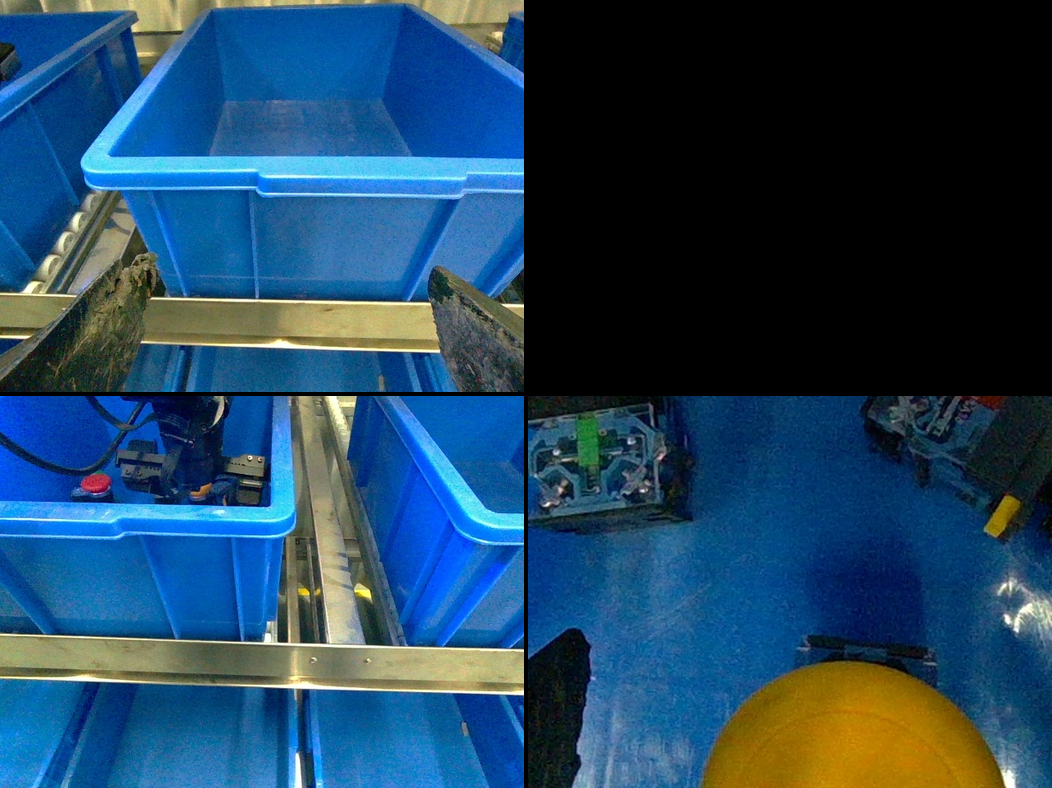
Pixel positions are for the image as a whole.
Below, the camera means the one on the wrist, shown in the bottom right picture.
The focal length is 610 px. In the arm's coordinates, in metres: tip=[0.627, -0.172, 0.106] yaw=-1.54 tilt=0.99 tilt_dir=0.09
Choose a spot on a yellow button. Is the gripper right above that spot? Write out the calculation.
Yellow button: pixel (855, 779)
Spot straight below the gripper: (826, 673)
Offset right in the picture ~ 0.002 m
Offset up in the picture ~ -0.023 m
Picture right, in the arm's axes = (cos(yaw), sin(yaw)) = (cos(-1.54), sin(-1.54)) = (0.031, -1.000)
Picture up, in the arm's axes = (-sin(yaw), cos(yaw)) = (1.000, 0.031)
Move = offset right * picture right + offset up * picture up = 0.002 * (0.031, -1.000) + (-0.023) * (1.000, 0.031) = (-0.023, -0.003) m
New position = tip + move = (0.627, -0.172) + (-0.023, -0.003) = (0.604, -0.175) m
Length of the move = sqrt((-0.023)**2 + (-0.003)**2) = 0.023 m
Lined up (within 0.02 m)? 0.023 >= 0.02, so no
